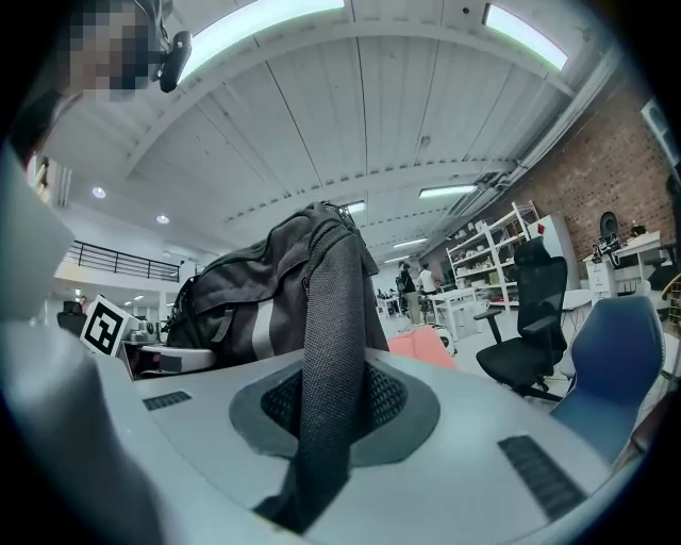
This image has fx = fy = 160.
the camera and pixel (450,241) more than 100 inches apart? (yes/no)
yes

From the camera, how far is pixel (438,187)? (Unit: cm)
That's 236.0 centimeters.

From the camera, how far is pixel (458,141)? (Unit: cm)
It's 167.9 centimeters away.

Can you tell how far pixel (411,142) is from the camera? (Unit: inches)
Approximately 68.8 inches.

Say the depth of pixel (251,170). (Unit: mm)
Estimated at 1763 millimeters.

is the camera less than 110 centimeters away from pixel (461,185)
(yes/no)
no

